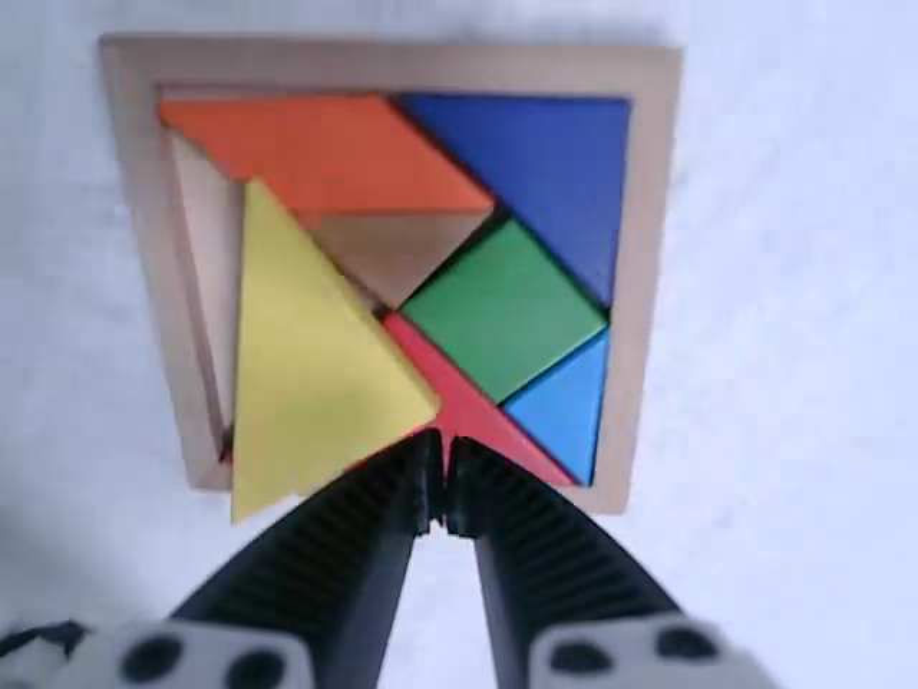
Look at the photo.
Prompt: Which direction should the yellow triangle near (x=330, y=391) be nudged, right or left, to bring it sideways toward the green square near (x=505, y=312) in the picture?
Response: right

Prompt: Which direction, left or right as seen by the camera, moves the yellow triangle near (x=330, y=391) horizontally farther from the green square near (x=505, y=312)?
Response: left

